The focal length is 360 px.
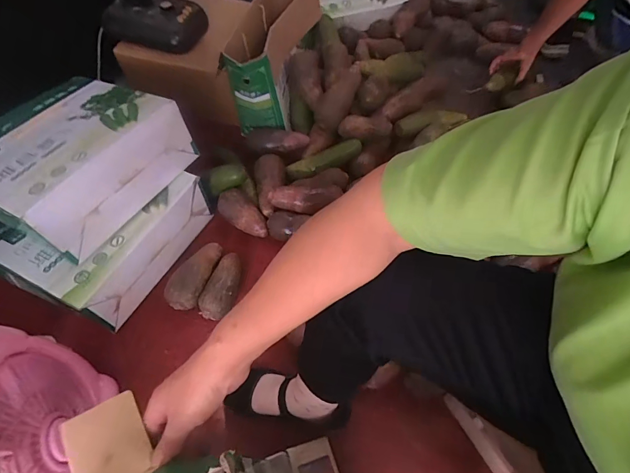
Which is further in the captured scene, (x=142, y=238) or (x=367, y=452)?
(x=142, y=238)

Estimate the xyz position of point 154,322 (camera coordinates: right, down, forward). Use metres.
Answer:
(-0.339, 0.183, 0.765)

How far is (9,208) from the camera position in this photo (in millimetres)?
590

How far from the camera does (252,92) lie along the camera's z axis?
89.8 cm

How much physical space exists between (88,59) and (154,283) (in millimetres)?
692

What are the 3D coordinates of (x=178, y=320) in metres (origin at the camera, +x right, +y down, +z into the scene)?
(-0.287, 0.178, 0.761)

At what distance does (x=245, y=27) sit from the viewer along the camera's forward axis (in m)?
1.054

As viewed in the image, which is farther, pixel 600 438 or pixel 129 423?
pixel 129 423

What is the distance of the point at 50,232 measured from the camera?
2.039ft

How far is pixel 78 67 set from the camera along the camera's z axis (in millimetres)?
1002

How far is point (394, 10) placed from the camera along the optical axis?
122.3cm

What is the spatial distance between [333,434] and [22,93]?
43.55 inches

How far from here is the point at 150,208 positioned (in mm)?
774

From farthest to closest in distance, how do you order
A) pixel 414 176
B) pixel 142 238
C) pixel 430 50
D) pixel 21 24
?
pixel 430 50 > pixel 21 24 > pixel 142 238 > pixel 414 176

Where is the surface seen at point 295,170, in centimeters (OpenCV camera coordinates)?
(-5.2, -17.0, 94.7)

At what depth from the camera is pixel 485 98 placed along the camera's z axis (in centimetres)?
114.7

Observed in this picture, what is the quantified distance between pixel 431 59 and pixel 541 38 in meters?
0.344

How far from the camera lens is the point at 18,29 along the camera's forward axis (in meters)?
0.883

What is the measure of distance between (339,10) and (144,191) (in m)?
0.879

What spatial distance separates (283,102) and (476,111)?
0.634 m

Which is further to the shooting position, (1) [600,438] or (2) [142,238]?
(2) [142,238]

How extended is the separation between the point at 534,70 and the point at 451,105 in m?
0.297

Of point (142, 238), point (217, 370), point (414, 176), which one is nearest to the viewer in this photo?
point (414, 176)
